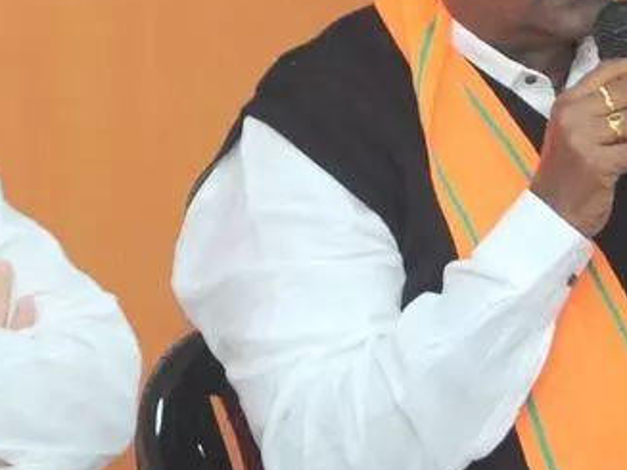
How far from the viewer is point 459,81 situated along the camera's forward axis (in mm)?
2951

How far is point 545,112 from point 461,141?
148 mm

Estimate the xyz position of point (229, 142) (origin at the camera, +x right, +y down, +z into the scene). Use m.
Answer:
(-0.11, -0.12, 2.97)

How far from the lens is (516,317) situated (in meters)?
2.62

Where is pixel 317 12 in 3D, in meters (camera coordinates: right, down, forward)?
(0.01, -0.36, 3.69)

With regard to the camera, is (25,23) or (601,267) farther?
(25,23)

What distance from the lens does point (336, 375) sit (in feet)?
8.79

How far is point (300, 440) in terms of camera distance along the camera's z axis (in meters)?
2.68

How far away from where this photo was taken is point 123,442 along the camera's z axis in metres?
2.67

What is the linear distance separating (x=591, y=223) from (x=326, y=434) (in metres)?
0.39

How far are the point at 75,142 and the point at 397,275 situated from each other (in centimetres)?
85

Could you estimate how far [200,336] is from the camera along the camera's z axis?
298 centimetres

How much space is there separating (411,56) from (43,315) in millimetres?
591

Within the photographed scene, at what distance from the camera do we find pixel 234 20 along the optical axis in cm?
362

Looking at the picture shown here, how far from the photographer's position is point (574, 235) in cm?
263

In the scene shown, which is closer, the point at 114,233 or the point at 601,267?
the point at 601,267

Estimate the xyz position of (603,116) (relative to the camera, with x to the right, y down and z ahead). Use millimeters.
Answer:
(329, -135, 2599)

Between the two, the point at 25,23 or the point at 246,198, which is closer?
the point at 246,198

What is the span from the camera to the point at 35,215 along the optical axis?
3479 mm

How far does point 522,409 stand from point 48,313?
22.8 inches

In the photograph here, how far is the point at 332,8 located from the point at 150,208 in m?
0.45
